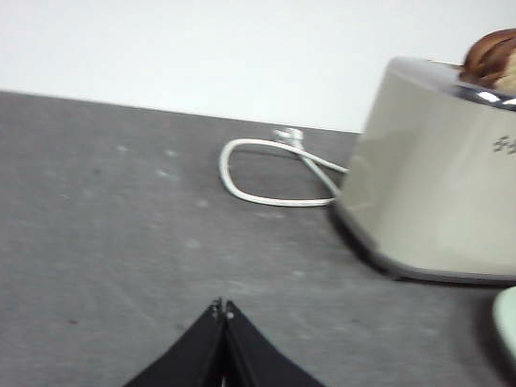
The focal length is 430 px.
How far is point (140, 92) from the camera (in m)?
0.728
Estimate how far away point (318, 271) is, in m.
0.403
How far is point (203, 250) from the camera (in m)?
0.398
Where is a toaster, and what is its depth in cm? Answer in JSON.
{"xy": [434, 185], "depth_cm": 36.0}
